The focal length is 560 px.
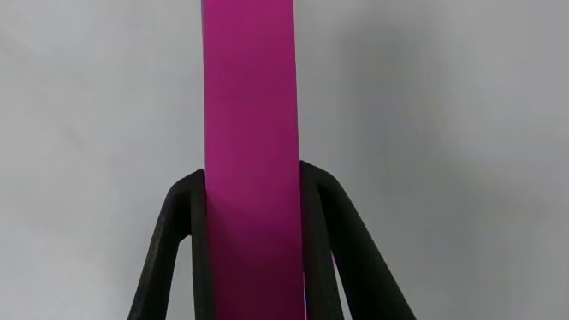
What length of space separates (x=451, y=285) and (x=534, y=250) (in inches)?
1.09

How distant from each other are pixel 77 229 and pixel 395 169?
0.10m

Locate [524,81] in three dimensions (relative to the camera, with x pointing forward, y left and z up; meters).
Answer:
(0.192, -0.075, 0.024)

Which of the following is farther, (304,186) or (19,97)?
(19,97)

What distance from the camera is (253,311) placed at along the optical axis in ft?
0.38

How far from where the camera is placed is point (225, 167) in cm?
11.9

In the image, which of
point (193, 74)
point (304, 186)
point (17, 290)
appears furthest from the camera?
point (193, 74)

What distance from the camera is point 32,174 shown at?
172mm

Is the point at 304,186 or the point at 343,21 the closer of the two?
the point at 304,186

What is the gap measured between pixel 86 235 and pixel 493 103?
0.445ft

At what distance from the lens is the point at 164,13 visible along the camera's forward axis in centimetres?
18.8

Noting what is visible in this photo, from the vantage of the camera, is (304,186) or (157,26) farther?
(157,26)

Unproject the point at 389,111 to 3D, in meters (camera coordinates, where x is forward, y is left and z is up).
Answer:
(0.186, -0.033, 0.015)

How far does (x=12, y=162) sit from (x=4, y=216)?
1.8cm

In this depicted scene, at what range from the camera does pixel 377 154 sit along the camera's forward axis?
18.2cm

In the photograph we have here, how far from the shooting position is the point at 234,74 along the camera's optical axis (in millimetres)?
121

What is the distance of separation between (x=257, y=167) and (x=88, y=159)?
0.261ft

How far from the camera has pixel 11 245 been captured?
0.545 feet

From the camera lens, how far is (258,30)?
12.3 cm

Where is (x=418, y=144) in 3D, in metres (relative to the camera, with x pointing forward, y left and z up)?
(0.184, -0.041, 0.005)

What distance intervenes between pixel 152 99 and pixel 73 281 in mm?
64

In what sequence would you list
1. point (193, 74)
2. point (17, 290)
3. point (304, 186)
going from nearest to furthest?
point (304, 186), point (17, 290), point (193, 74)

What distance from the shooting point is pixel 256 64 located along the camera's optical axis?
0.12 meters
